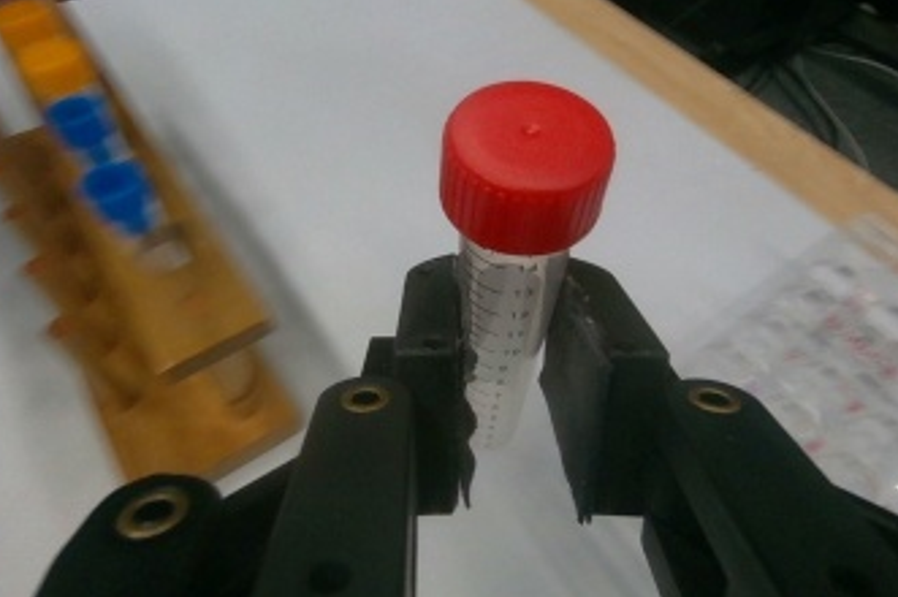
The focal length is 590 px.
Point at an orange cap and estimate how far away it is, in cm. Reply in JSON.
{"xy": [52, 63], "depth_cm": 19.4}
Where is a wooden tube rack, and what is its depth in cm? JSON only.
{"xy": [158, 329], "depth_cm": 18.1}
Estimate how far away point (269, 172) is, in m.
0.348
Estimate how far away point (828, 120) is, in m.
1.478
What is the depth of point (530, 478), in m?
0.246
